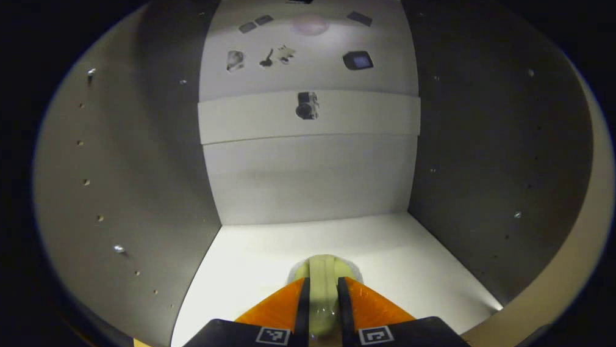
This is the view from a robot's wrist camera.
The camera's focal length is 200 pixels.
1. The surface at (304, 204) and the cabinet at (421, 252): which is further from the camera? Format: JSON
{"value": "surface at (304, 204)"}
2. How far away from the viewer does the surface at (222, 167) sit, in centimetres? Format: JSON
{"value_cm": 29.8}
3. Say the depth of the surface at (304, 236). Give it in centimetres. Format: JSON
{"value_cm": 29.8}
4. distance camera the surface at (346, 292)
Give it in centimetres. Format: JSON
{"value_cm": 9.9}
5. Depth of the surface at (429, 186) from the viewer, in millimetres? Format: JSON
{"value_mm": 277}
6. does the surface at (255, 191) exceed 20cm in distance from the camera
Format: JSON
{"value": true}
